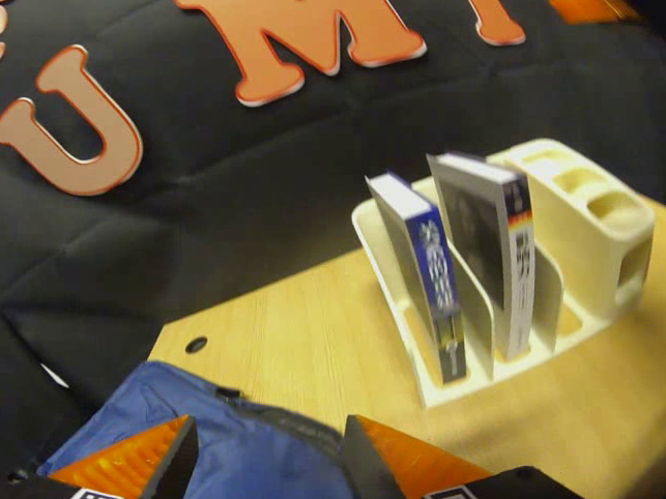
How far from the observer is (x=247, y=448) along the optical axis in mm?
313

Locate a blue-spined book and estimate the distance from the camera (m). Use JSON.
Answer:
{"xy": [428, 270], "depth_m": 0.300}

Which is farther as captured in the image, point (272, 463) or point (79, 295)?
point (79, 295)

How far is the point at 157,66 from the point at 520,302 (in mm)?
666

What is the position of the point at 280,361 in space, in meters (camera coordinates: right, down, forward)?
(-0.084, 0.216, 0.525)

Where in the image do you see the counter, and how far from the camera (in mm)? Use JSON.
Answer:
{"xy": [305, 358], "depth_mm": 516}

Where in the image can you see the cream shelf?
(561,329)

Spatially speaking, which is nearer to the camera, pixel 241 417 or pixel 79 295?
pixel 241 417

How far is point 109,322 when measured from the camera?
68.5 cm

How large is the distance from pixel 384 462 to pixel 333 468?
0.236 metres

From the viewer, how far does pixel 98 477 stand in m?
0.065

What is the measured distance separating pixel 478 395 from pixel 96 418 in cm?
53.9

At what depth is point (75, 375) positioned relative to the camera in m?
0.666

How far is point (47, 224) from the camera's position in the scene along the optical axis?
0.525 meters

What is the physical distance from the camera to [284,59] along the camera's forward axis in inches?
18.80

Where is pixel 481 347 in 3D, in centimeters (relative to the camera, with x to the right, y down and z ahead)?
(18.7, 12.8, 36.2)

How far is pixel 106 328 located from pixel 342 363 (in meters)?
0.633

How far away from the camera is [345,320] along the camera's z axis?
0.574 metres

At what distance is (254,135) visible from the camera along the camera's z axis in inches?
22.22
